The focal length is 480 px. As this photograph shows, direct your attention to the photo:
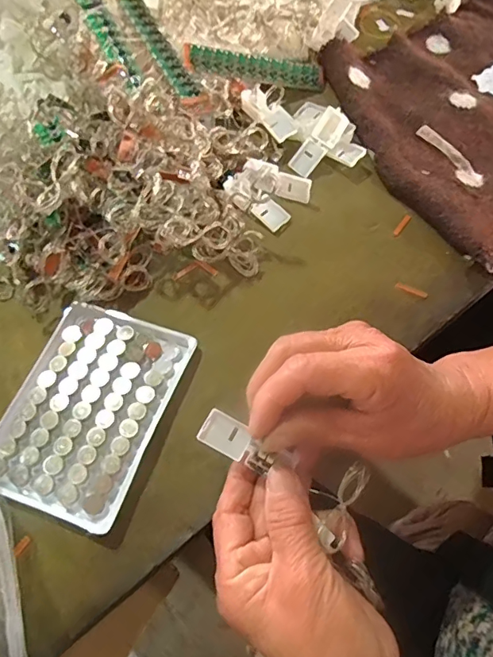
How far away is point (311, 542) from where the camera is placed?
0.224 metres

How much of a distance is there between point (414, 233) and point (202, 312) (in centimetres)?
17.1

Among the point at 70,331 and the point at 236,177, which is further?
the point at 236,177

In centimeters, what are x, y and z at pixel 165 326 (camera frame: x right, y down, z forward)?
(-5.5, -0.1, 32.7)

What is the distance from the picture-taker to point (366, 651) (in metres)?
0.202

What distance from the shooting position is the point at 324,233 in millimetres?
368

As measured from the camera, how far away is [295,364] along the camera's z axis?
0.233 m

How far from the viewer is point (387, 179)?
0.378 meters

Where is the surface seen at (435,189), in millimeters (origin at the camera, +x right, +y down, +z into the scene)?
(141, -103, 359)

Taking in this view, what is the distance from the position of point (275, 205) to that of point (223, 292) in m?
0.085

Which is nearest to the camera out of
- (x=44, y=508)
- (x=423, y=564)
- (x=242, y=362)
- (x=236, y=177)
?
(x=44, y=508)

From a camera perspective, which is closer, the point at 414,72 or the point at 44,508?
the point at 44,508

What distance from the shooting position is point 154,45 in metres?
0.385

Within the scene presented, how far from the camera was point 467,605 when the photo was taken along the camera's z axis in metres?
0.316

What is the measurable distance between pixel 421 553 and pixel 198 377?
0.290 meters

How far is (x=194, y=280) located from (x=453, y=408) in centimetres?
19.4

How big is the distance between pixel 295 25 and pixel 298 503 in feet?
1.342

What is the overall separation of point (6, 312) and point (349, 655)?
299 mm

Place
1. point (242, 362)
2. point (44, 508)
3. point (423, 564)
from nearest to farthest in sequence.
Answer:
point (44, 508), point (242, 362), point (423, 564)

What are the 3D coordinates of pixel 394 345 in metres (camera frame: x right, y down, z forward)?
(0.072, 0.008, 0.230)

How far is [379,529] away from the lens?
1.437ft

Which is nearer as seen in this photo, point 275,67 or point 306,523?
point 306,523

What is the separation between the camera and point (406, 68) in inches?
17.22
